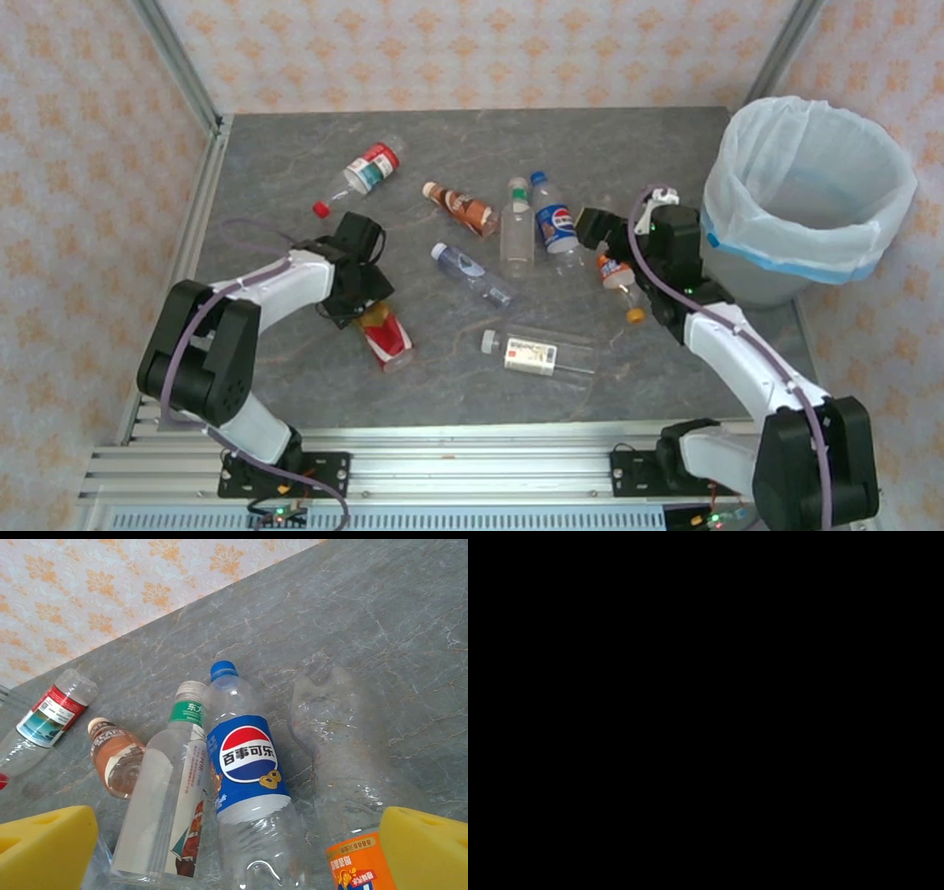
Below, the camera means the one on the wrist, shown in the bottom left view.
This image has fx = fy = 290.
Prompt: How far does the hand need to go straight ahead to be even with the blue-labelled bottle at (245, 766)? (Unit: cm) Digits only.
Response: 11.7

